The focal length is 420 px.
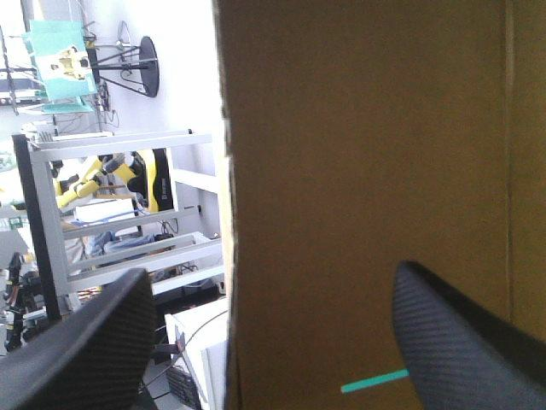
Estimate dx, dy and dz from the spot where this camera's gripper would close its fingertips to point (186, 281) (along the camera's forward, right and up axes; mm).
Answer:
(2042, -433, -469)

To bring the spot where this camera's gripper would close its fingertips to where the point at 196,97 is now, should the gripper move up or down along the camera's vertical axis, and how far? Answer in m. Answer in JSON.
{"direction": "up", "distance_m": 0.591}

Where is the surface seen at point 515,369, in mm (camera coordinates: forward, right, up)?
(67, 39, -29)

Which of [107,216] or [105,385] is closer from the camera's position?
[105,385]

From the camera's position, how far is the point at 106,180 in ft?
12.761

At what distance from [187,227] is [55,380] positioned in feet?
10.907

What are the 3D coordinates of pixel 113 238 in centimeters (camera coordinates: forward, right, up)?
(347.6, -128.5, -45.2)

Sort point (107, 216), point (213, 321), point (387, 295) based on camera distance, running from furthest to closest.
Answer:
point (107, 216) > point (213, 321) > point (387, 295)

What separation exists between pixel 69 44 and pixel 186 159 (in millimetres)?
1288

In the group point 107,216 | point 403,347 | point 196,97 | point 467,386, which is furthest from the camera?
point 107,216

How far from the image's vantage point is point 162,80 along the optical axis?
328.6cm

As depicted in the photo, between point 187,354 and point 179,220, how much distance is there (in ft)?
5.921

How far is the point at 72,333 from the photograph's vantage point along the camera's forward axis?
82 millimetres

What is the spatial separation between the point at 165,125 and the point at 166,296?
61.27 inches

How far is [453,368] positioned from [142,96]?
13.066 ft

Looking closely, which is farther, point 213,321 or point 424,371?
point 213,321

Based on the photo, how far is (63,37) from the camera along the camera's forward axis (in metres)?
3.267

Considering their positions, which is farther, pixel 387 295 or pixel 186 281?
pixel 186 281

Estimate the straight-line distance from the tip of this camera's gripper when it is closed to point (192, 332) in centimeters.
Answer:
169.9

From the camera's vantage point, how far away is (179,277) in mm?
2155

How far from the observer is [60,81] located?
3352mm

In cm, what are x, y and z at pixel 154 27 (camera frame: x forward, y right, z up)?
(330.8, -90.2, 121.4)

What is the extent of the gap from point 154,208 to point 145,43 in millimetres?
1367

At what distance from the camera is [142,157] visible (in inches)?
140.29

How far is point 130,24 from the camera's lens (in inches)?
150.21

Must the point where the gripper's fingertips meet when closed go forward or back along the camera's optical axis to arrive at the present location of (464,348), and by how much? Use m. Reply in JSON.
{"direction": "back", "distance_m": 0.039}

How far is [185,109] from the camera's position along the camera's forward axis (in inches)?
116.00
